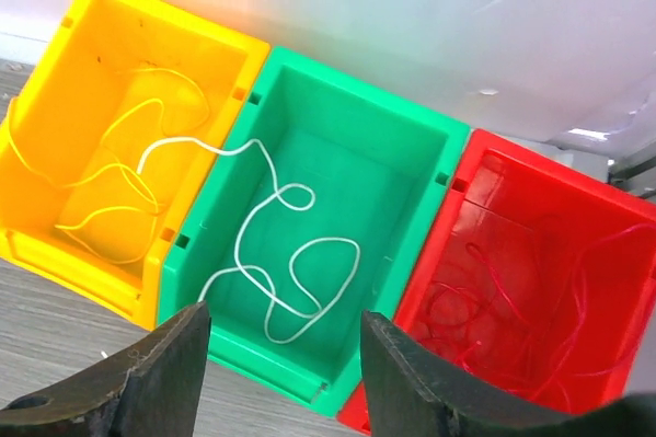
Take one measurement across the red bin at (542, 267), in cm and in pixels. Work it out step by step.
Actual size ~ 12.0 cm
Edge pixels: (430, 232), (645, 325)
Size in pixels = sqrt((645 - 430)**2 + (325 - 232)**2) = 234 px
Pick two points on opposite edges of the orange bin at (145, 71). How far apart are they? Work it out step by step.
Actual size ~ 12.0 cm
Edge pixels: (11, 104), (201, 183)
Size in pixels = sqrt((201 - 11)**2 + (183 - 104)**2) = 206 px
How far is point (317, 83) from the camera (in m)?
0.269
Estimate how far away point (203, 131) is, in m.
0.340
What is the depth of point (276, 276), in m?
0.325
